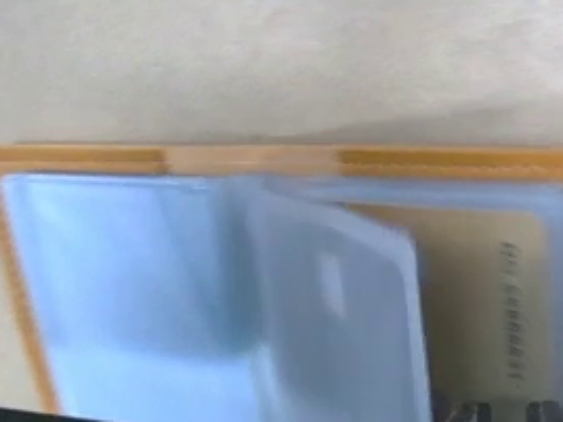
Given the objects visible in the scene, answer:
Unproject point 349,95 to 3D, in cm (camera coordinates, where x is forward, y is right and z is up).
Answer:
(17.2, 1.3, 2.1)

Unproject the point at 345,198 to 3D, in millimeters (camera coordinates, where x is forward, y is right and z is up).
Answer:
(174, 12, 2)

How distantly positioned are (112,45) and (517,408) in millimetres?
112

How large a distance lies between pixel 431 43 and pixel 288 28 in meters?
0.030

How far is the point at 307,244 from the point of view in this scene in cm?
17.8

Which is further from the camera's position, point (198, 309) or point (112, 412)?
point (112, 412)

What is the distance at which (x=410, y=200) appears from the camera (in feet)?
0.543

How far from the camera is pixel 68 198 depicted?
8.47 inches

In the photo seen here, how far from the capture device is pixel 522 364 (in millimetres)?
159

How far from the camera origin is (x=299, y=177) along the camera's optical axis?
181 mm

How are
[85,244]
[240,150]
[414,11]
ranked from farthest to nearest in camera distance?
1. [85,244]
2. [240,150]
3. [414,11]

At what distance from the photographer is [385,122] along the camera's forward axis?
0.552ft

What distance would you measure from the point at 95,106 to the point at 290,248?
60 millimetres

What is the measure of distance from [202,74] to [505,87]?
0.217ft

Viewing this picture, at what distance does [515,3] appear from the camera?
0.147 meters

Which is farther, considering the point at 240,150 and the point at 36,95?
the point at 36,95

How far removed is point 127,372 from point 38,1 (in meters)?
0.082

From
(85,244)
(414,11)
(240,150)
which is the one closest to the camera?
(414,11)

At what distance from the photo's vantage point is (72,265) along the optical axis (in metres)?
0.221

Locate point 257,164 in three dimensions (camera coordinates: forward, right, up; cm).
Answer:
(18.9, -0.4, 0.9)

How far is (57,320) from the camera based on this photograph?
0.755ft

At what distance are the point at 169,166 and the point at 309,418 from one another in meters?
0.060
